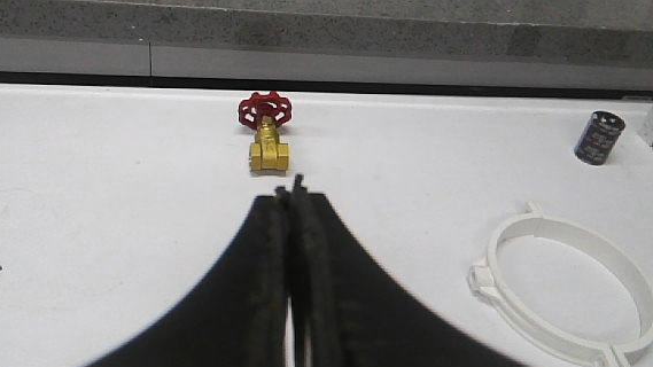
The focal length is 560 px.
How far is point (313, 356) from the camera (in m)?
0.08
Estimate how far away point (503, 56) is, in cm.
60.7
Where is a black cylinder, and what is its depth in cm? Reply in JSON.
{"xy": [605, 126], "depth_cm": 53.0}
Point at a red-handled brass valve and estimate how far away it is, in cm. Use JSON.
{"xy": [261, 112], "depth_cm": 53.1}
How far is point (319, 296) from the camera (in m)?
0.08
